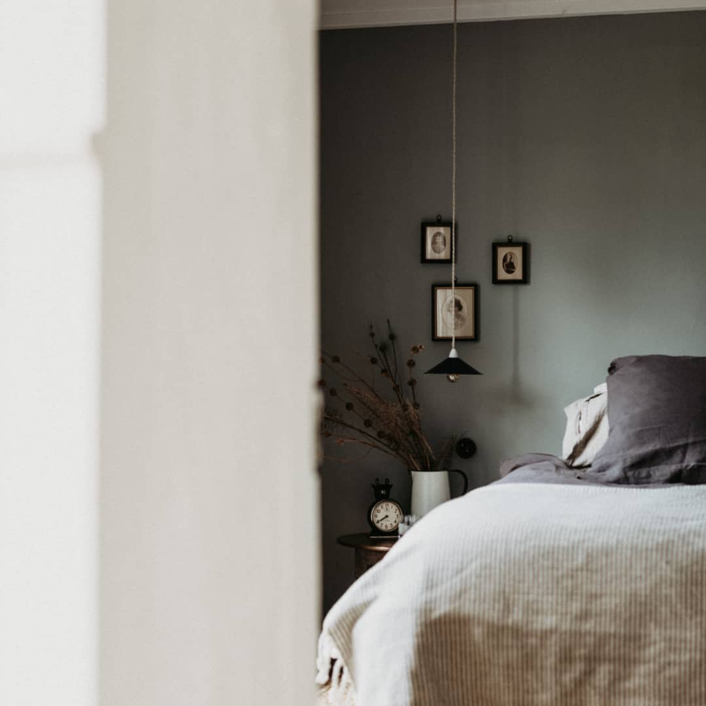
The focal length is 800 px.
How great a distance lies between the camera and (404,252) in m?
3.68

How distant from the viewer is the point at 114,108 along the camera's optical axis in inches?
11.8

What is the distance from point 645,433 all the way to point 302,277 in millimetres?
1942

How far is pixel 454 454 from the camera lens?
361cm

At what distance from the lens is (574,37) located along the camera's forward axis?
360 cm

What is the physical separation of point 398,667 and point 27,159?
156 cm

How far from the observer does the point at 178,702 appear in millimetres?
352

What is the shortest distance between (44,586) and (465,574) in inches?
59.3

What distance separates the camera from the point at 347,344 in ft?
12.1

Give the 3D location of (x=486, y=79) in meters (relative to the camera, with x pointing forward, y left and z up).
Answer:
(3.64, -0.61, 1.25)

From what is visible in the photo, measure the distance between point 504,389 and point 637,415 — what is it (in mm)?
999

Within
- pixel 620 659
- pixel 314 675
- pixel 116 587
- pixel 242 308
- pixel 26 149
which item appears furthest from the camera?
pixel 620 659

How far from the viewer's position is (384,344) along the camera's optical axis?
3.66m

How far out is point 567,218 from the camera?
11.7ft

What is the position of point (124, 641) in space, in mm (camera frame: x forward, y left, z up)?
(301, 86, -109)

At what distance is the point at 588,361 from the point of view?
3.53 meters

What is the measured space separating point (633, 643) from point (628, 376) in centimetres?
142

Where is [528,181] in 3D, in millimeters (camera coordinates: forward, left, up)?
(3607, -791, 773)

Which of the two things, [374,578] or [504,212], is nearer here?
[374,578]

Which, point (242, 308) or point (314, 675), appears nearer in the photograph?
point (242, 308)

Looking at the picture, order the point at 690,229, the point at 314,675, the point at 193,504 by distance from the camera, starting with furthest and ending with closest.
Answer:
the point at 690,229
the point at 314,675
the point at 193,504

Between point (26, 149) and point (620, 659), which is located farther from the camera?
point (620, 659)

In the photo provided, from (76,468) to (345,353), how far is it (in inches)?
135
